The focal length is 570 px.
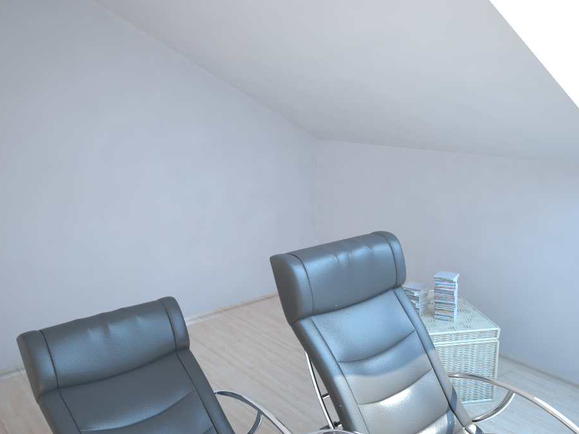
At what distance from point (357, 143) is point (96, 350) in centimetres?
321

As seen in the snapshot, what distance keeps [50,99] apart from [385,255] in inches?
105

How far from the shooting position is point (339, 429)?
2366mm

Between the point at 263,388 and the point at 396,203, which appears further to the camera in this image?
the point at 396,203

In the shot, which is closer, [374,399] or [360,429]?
[360,429]

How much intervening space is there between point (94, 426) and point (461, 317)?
7.79 feet

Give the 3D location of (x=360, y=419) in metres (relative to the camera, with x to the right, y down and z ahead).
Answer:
(0.30, 0.87, 2.42)

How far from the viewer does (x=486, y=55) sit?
2673 mm

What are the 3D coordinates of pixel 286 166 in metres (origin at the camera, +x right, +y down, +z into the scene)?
(-0.02, -0.48, 5.41)

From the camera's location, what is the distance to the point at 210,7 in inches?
133

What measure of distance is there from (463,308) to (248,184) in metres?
2.24

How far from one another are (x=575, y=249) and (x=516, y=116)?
1.08m

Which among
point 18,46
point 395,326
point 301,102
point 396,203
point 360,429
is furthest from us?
point 396,203

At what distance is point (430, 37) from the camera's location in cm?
271

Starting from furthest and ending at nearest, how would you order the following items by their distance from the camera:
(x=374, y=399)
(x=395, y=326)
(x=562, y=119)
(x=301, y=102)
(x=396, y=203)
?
(x=396, y=203) → (x=301, y=102) → (x=562, y=119) → (x=395, y=326) → (x=374, y=399)

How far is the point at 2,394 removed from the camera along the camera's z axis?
12.7 feet

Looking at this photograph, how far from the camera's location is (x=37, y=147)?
4.02 m

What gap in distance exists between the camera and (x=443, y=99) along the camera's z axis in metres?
3.39

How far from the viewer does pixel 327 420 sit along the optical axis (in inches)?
99.1

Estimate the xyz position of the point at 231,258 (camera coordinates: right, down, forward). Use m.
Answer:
(-0.53, 0.38, 5.19)

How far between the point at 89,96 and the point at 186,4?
1167 mm

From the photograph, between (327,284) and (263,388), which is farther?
(263,388)

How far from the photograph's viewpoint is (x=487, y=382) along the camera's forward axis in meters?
2.64
